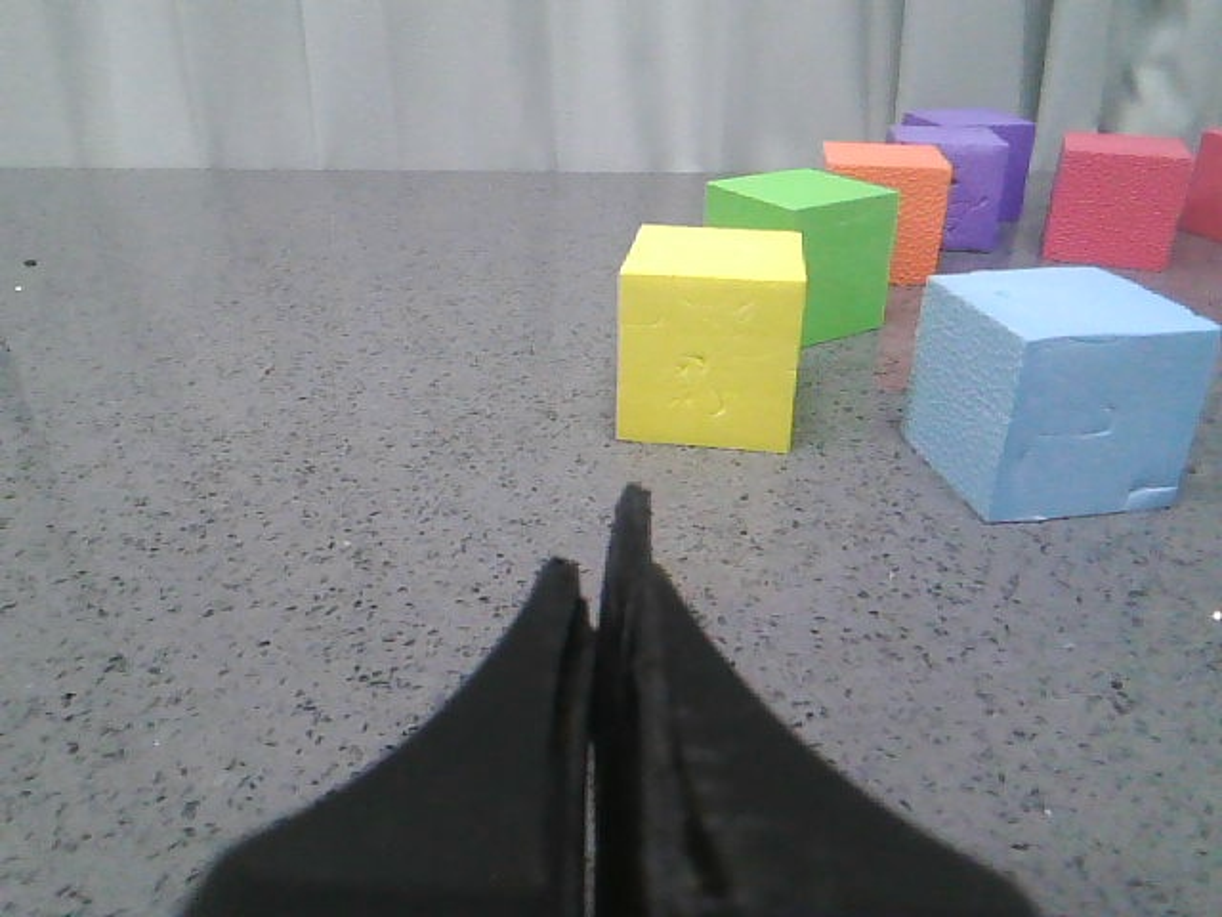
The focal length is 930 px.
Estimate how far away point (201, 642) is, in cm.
23.3
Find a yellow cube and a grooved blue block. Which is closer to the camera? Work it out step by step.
Yellow cube: pixel (711, 297), depth ~ 30.1 cm
Grooved blue block: pixel (1058, 386), depth ~ 26.5 cm
Comparison: 26.5 < 30.1
Closer: grooved blue block
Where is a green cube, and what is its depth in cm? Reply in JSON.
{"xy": [842, 214], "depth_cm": 39.1}
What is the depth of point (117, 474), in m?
0.31
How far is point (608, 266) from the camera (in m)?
0.52
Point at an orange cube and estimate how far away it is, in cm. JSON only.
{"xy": [913, 170], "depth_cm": 45.9}
